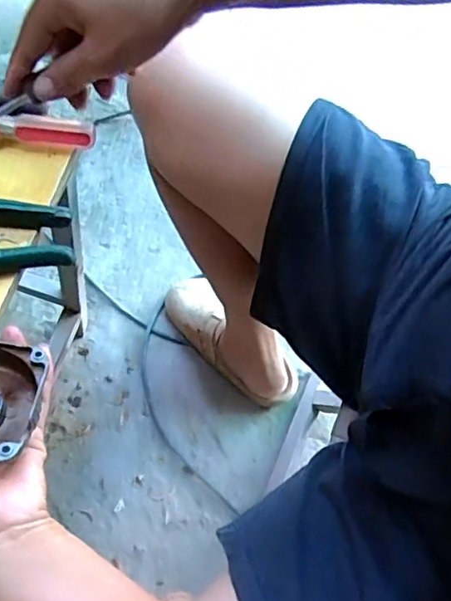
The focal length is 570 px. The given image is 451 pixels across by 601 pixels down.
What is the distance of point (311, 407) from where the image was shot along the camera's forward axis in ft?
2.79

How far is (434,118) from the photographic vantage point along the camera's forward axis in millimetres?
1295

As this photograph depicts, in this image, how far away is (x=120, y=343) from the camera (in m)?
0.88

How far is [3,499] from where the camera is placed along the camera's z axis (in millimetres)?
291

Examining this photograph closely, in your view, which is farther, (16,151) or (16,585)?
(16,151)

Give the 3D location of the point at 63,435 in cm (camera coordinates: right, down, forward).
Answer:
(-23.6, 19.7, 80.2)

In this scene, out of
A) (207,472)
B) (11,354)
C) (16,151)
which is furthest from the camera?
(207,472)

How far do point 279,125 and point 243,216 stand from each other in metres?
0.09

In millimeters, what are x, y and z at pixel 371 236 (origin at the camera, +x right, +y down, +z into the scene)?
(126, -54, 513)

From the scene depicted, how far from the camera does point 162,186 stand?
60.1 cm

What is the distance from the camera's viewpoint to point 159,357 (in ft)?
2.88

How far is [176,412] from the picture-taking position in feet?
2.75

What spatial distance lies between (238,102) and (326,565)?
1.232ft

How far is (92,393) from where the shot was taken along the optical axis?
83.2cm

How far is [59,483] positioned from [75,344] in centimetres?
21.2

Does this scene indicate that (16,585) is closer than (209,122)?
Yes

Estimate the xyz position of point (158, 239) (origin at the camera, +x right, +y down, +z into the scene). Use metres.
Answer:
(-0.113, -0.100, 0.958)

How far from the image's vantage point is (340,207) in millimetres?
514

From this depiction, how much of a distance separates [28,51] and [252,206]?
244 mm

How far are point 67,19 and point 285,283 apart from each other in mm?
302

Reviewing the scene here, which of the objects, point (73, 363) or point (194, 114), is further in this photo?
point (73, 363)

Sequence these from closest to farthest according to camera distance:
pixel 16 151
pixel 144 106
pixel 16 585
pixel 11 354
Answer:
pixel 16 585, pixel 11 354, pixel 16 151, pixel 144 106

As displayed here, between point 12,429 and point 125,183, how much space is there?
2.313 feet
